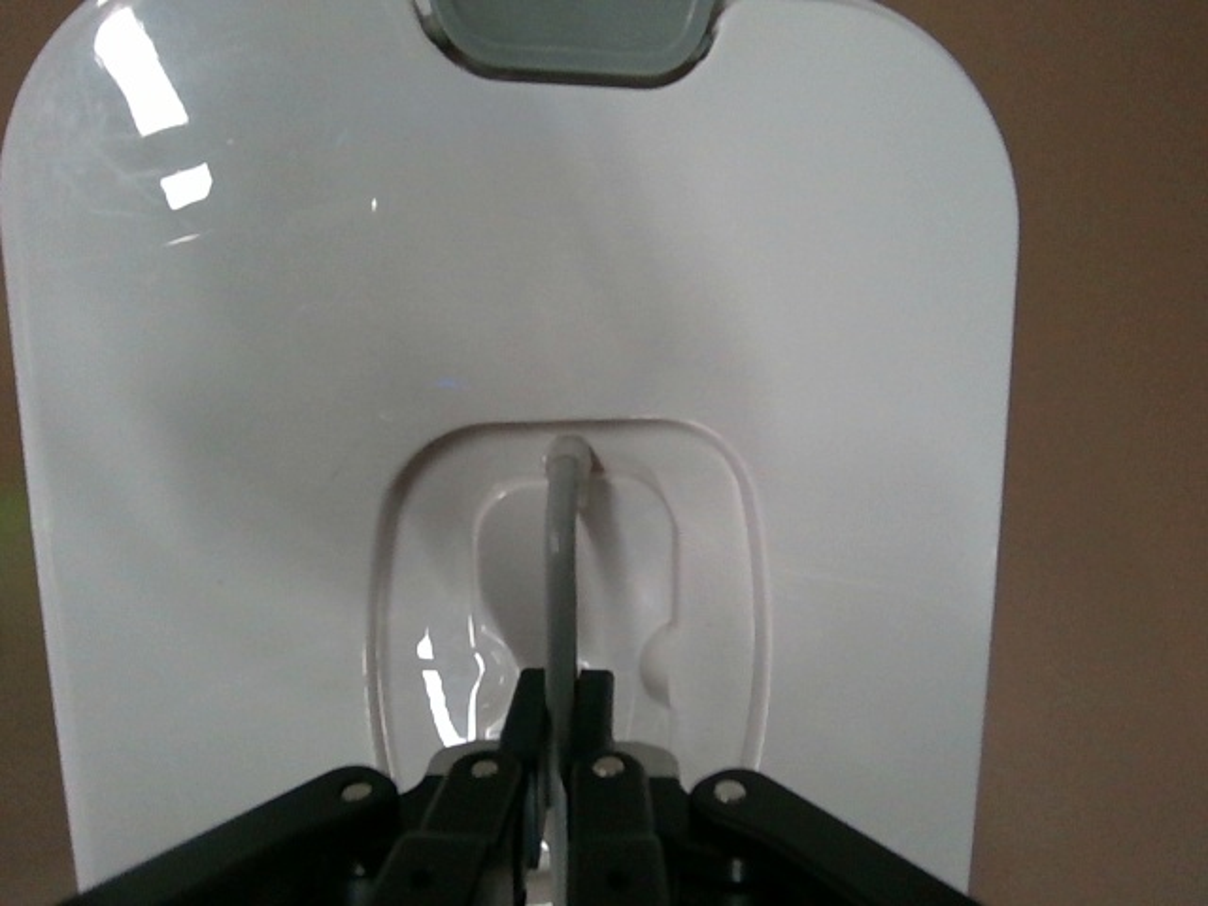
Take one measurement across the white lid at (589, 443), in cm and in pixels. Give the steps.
True size ≈ 22.6 cm
Opposite edges: (24, 441), (1003, 445)
Apparent size = √((1003 - 24)² + (445 - 441)²) = 979 px
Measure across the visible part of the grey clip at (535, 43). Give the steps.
True size ≈ 5.9 cm
Opposite edges: (435, 43), (710, 43)
Apparent size = 710 - 435 = 275 px
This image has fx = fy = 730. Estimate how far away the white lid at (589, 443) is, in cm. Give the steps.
Distance = focal length × true size / apparent size = 730 × 22.6 / 979 = 16.9 cm
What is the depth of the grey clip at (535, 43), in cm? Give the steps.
Distance = focal length × true size / apparent size = 730 × 5.9 / 275 = 15.7 cm
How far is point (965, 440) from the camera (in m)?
0.18
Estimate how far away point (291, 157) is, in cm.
15.2
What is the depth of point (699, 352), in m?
0.17
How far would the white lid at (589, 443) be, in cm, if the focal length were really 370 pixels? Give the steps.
Distance = focal length × true size / apparent size = 370 × 22.6 / 979 = 8.5 cm
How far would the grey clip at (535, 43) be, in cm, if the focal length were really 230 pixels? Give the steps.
Distance = focal length × true size / apparent size = 230 × 5.9 / 275 = 4.9 cm
